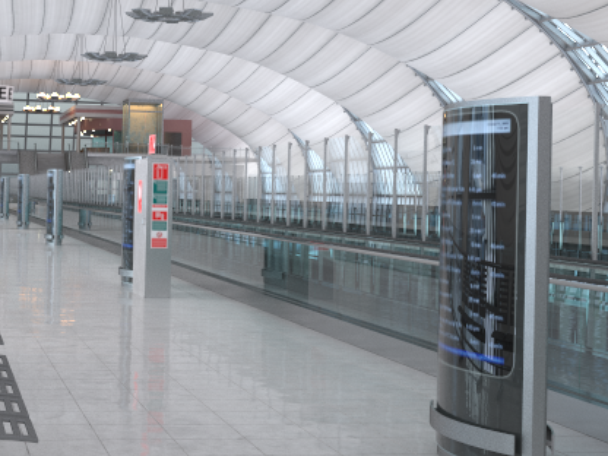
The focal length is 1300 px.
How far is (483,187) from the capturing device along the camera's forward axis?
6.63 meters

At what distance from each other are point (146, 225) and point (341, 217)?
2.83 m

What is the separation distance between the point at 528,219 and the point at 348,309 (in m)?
6.39

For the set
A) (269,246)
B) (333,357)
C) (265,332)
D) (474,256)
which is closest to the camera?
(474,256)

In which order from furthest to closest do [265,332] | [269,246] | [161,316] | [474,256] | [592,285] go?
[269,246] > [161,316] > [265,332] > [592,285] > [474,256]

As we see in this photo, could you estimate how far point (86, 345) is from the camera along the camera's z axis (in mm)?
11455

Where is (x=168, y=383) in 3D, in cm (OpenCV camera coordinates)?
(-98, 112, 935)

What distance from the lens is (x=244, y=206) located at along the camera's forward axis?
76.7ft

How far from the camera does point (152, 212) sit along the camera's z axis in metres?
16.8

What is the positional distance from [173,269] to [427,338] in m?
11.0

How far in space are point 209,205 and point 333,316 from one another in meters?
13.7

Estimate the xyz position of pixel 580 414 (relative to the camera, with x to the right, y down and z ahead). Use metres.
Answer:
(1.63, 1.11, 8.07)

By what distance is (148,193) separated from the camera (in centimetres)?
1673

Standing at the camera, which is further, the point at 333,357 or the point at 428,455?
the point at 333,357

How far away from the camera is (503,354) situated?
6.51 metres

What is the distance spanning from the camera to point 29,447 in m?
6.83

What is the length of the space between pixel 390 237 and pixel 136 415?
7673 mm

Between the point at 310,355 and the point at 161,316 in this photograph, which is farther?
the point at 161,316

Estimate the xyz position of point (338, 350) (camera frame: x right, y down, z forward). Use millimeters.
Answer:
(295, 1091, 11805)

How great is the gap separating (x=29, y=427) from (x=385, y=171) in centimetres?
1160

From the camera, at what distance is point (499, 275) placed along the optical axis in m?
6.53

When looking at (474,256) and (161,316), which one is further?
(161,316)

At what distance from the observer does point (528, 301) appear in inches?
252
